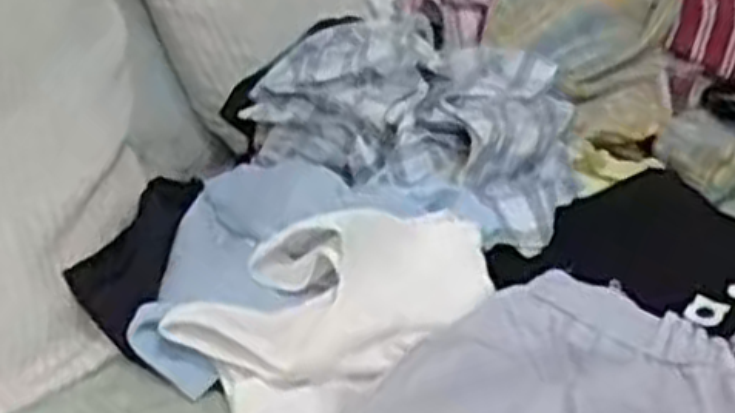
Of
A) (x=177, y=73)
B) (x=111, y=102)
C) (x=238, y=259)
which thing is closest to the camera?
(x=238, y=259)

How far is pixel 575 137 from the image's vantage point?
1030 millimetres

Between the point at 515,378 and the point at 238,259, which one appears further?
the point at 238,259

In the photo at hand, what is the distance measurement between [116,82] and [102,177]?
0.106 metres

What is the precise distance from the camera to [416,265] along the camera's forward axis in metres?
0.856

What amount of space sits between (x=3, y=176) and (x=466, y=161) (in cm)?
38.6

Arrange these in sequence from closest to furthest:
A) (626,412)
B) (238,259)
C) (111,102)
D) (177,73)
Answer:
1. (626,412)
2. (238,259)
3. (111,102)
4. (177,73)

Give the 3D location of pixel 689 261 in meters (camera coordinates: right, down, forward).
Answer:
(0.263, 0.044, 0.934)

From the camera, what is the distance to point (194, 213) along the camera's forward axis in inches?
39.41

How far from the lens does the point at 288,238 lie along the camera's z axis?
886 millimetres

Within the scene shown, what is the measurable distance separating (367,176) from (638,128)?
259 mm

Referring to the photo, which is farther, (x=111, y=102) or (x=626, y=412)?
(x=111, y=102)

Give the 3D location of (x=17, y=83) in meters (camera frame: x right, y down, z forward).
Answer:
(-0.282, -0.099, 0.893)

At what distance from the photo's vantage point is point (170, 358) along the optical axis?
839 millimetres

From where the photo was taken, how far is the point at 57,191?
2.991 feet

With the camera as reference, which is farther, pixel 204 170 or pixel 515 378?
pixel 204 170

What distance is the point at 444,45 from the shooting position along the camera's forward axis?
45.85 inches

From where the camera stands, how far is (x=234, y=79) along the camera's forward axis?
120.7cm

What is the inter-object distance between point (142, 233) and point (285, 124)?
202 mm

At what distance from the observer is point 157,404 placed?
2.711 feet

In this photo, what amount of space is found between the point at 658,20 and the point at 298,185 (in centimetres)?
47.3

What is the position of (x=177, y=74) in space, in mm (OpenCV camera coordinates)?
(-208, -145, 1223)

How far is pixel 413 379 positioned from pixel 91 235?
34.3 centimetres
